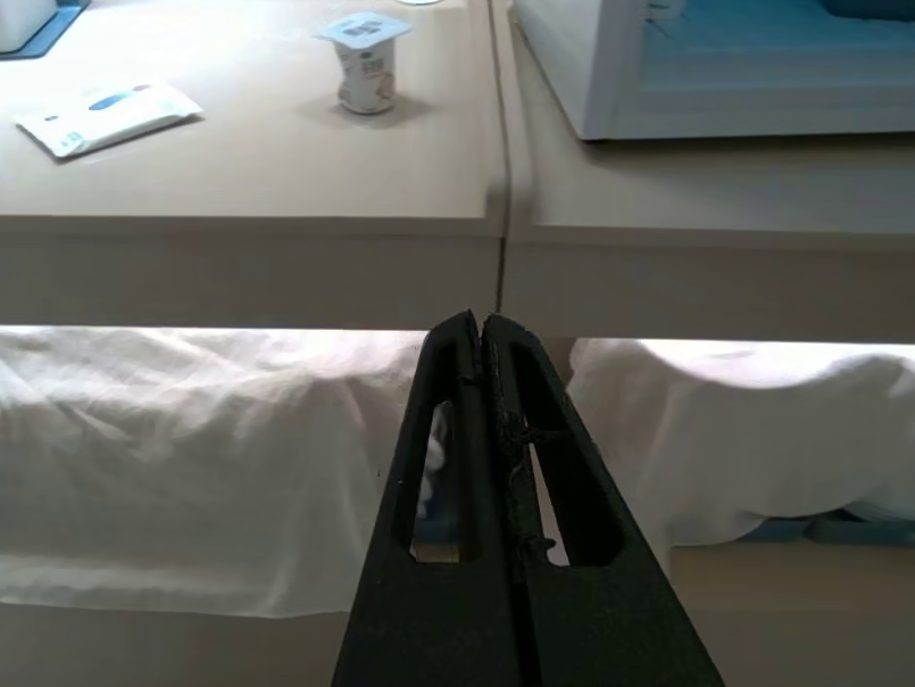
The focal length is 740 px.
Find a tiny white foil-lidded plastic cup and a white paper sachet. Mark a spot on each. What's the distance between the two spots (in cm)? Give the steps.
Tiny white foil-lidded plastic cup: pixel (363, 36), depth ≈ 57.9 cm
White paper sachet: pixel (121, 113), depth ≈ 60.5 cm
Difference across the image ≈ 20.6 cm
Depth difference = 60.5 - 57.9 = 2.6 cm
Straight-line distance = √(difference across the image² + depth difference²) = √(20.6² + 2.6²) = 20.8 cm
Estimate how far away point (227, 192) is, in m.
0.519
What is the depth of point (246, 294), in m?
0.541
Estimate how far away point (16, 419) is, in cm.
82.8
